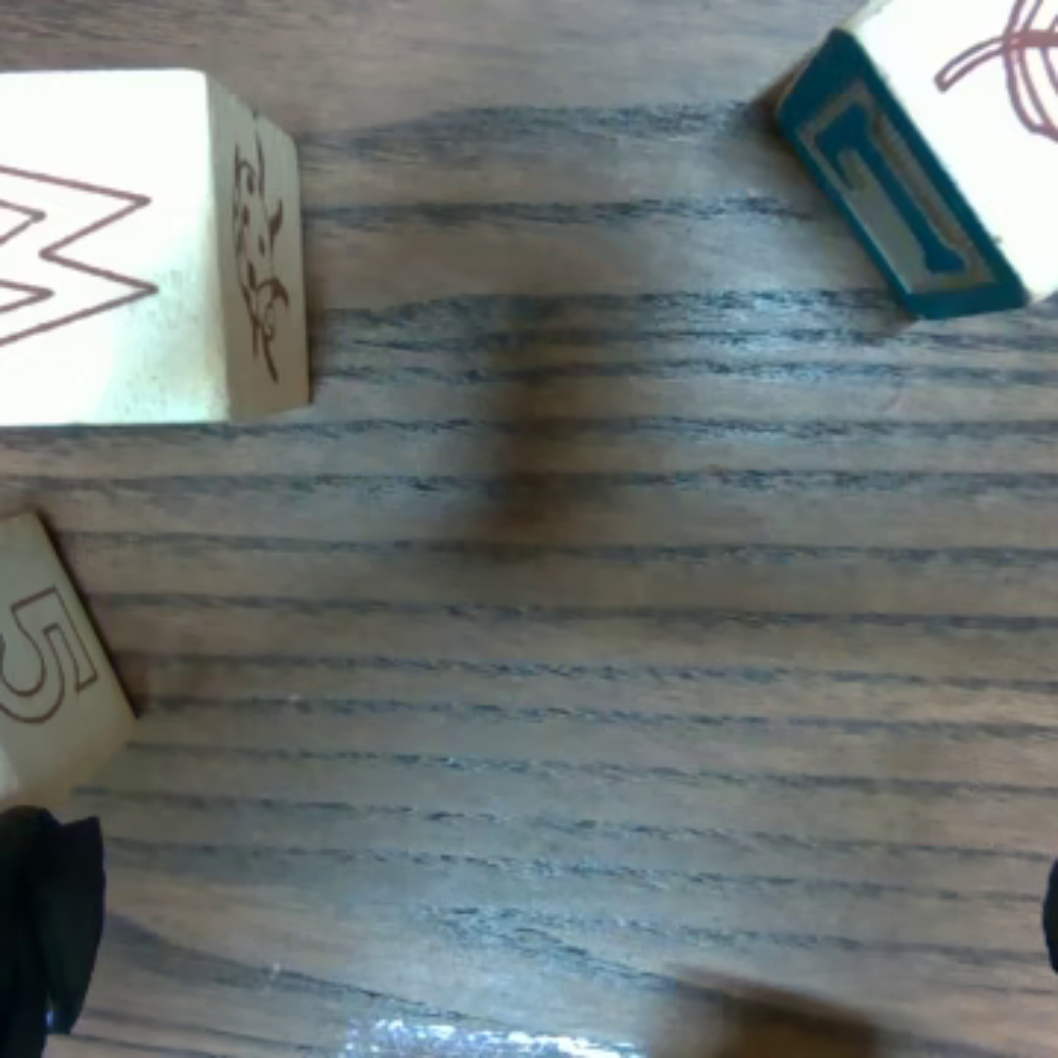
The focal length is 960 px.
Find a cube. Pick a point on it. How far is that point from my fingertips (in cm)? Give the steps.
Where the fingertips would meet: pixel (530, 869), depth: about 9.5 cm
Cube: pixel (95, 186), depth: about 8.3 cm
Ahead = object depth - fingertip depth = 8.3 - 9.5 = -1.2 cm
Right of the fingertips: about -3.8 cm
Down from the fingertips: about -6.4 cm
Straight-line distance = sqrt(ahead^2 + right^2 + down^2) = sqrt((-1.2)^2 + (-3.8)^2 + (-6.4)^2) = 7.5 cm
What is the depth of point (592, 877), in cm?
12.5
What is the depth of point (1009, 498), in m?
0.12
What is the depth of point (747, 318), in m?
0.11
